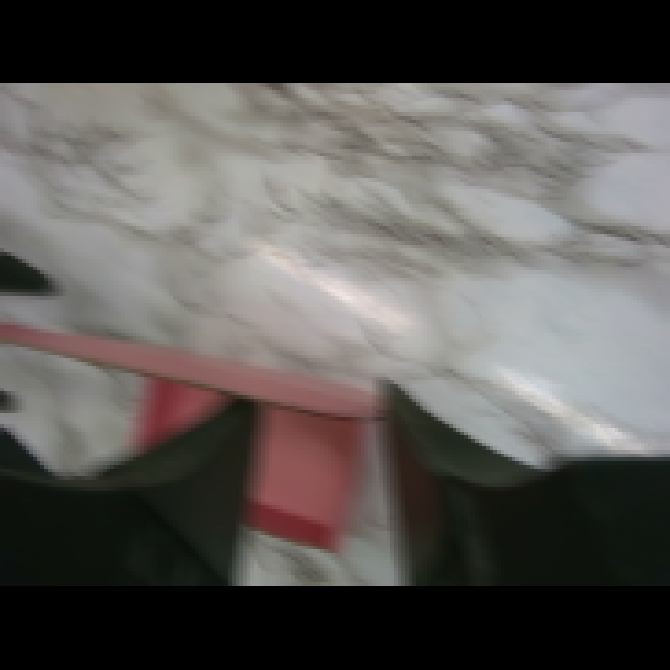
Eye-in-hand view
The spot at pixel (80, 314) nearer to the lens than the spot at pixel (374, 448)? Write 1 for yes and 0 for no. 0
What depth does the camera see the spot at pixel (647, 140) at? Roughly 9 in
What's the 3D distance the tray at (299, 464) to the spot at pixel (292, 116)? Roughly 9 in
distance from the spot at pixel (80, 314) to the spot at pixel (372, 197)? Roughly 9 in
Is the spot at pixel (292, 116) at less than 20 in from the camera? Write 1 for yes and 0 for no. 1
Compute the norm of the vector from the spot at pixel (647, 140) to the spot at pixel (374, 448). Roughly 9 in
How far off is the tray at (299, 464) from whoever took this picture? Roughly 9 in
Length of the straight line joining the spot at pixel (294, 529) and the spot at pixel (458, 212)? Roughly 8 in
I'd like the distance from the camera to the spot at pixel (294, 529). Roughly 9 in
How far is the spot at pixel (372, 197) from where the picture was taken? Roughly 10 in
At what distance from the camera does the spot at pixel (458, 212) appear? Roughly 9 in
